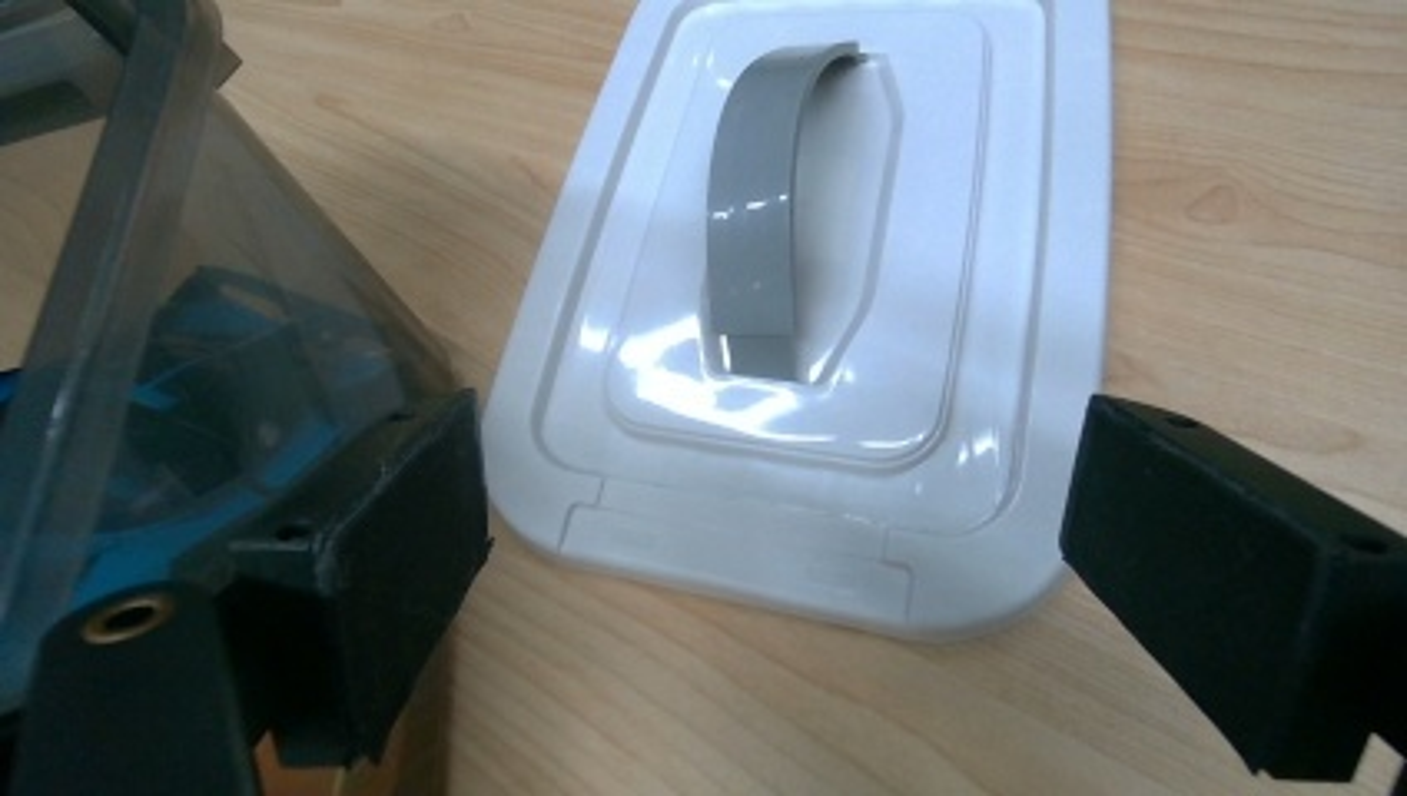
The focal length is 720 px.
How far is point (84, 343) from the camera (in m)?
0.107
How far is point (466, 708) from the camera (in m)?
0.196
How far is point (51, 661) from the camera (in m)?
0.054
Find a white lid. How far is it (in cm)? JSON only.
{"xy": [831, 313], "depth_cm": 21.0}
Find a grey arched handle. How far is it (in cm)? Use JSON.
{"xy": [781, 200], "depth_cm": 18.5}
